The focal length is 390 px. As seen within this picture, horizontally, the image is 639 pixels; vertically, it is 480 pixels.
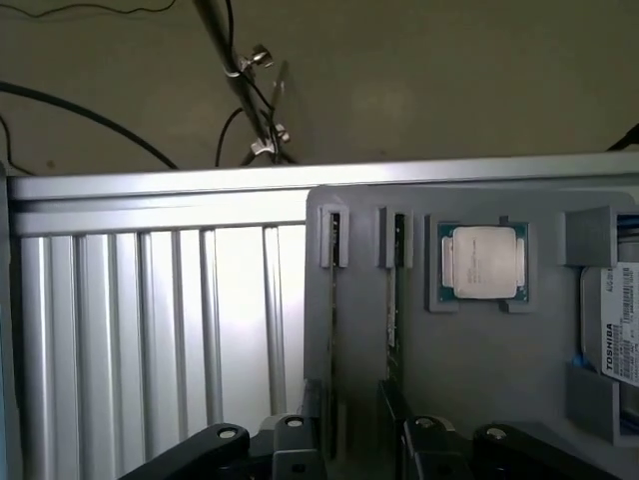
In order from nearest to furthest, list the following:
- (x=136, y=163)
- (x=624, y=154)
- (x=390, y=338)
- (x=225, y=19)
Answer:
(x=390, y=338)
(x=624, y=154)
(x=225, y=19)
(x=136, y=163)

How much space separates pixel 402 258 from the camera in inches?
8.60

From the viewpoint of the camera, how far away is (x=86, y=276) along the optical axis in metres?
0.25

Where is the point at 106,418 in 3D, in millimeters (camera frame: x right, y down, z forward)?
(-132, 108, 242)

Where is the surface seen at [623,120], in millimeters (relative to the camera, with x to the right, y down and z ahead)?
(890, -362, 1135)

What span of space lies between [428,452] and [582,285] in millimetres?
196

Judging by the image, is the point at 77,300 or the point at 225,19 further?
the point at 225,19

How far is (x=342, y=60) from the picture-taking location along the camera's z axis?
3.677 feet

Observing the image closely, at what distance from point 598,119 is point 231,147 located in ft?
3.49

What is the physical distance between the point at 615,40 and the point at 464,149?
56.9 centimetres

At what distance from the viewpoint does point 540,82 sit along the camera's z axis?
3.730ft

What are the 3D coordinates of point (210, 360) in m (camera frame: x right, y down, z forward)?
(-0.068, 0.073, 0.247)

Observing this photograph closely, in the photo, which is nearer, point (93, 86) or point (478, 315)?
point (478, 315)

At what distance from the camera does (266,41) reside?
111.5 centimetres

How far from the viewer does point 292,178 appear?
0.25 m

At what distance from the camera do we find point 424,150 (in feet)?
3.65

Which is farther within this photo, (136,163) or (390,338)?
(136,163)

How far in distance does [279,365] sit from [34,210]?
0.18 meters

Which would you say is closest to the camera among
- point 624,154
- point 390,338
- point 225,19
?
point 390,338

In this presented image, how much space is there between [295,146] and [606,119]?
0.91 metres

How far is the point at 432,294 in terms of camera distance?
0.756ft

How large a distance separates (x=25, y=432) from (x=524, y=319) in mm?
315

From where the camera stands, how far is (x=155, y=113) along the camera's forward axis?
1.10m
